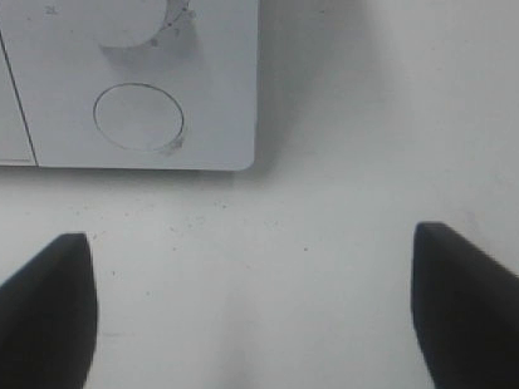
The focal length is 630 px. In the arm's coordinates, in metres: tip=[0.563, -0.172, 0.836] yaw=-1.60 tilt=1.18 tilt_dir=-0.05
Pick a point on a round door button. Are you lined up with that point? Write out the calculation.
Round door button: pixel (138, 117)
Going straight down, the gripper lands: below the image
Gap right in the image ≈ -0.034 m
Gap up in the image ≈ 0.113 m
Image right, in the arm's axes = (cos(yaw), sin(yaw)) = (cos(-1.60), sin(-1.60)) = (-0.029, -1.000)
Image up, in the arm's axes = (-sin(yaw), cos(yaw)) = (1.000, -0.029)
Move = gap right * image right + gap up * image up = -0.034 * (-0.029, -1.000) + 0.113 * (1.000, -0.029) = (0.114, 0.031) m
Target = tip + move = (0.563, -0.172) + (0.114, 0.031) = (0.677, -0.141) m
Distance to move = sqrt(0.114^2 + 0.031^2) = 0.118 m
Lined up (within 0.02 m)? 0.118 >= 0.02, so no
